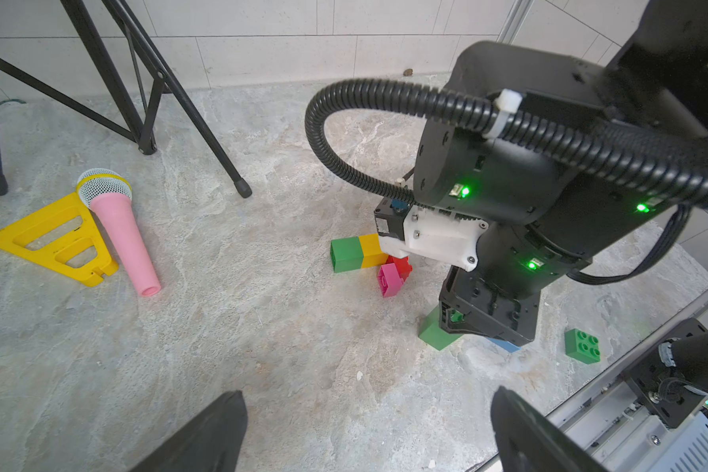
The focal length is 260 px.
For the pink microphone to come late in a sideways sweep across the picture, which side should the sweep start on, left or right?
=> right
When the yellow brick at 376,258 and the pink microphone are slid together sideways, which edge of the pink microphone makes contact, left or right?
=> right
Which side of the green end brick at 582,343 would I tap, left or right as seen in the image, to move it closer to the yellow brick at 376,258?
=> right
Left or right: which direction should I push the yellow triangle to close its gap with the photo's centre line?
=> right
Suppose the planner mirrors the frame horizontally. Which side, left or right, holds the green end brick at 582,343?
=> left
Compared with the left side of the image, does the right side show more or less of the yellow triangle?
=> less
